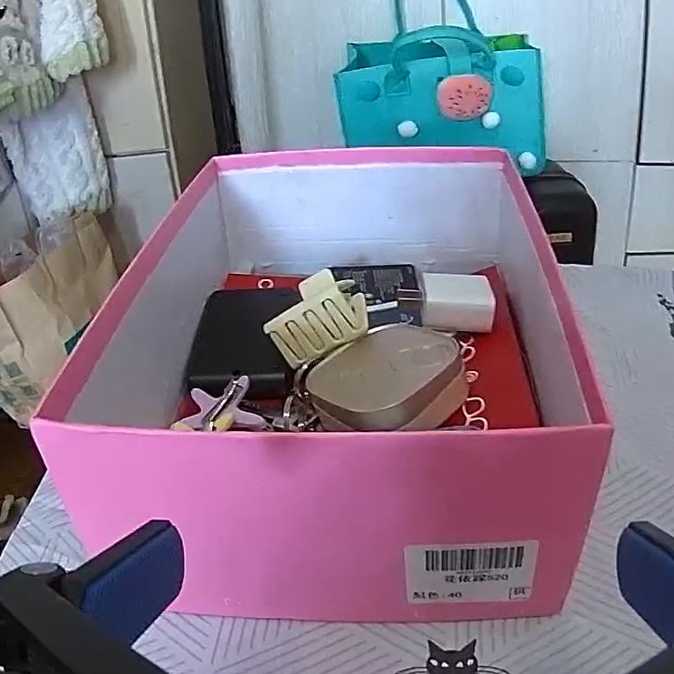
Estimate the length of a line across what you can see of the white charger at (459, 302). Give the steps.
Physical span ≈ 4.3 cm
Endpoints: (424, 302), (496, 304)
Span in the image = √((496 − 424)² + (304 − 302)²) = 72 px
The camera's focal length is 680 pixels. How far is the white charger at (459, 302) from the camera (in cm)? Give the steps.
Depth = focal length × physical span / span in the image = 680 × 4.3 / 72 = 40.6 cm
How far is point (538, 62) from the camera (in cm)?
90.0
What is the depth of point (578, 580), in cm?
29.5
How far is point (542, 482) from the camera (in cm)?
22.5
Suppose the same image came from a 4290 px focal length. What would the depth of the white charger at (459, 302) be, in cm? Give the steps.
Depth = focal length × physical span / span in the image = 4290 × 4.3 / 72 = 256.2 cm
